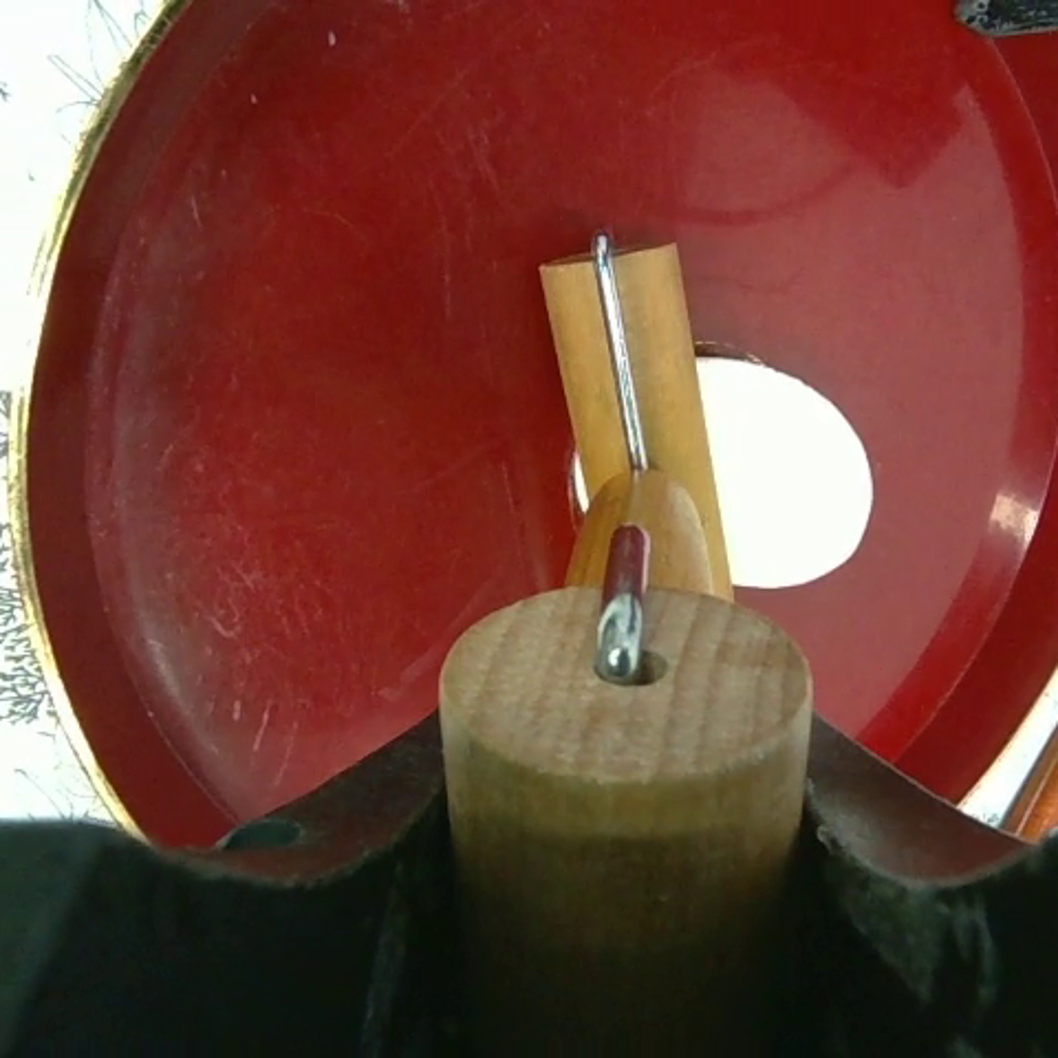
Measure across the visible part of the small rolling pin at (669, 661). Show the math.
Real size ≈ 3.4 cm
Edge pixels: (446, 661), (805, 661)
Size in the image = 805 − 446 = 359 px
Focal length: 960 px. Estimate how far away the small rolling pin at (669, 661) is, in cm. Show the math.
Distance from the camera = focal length × real size / size in the image = 960 × 3.4 / 359 = 9.1 cm
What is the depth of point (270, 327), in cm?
19.3
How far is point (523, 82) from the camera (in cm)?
20.2
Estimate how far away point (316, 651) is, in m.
0.219
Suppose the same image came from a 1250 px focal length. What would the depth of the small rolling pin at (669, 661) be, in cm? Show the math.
Distance from the camera = focal length × real size / size in the image = 1250 × 3.4 / 359 = 11.8 cm
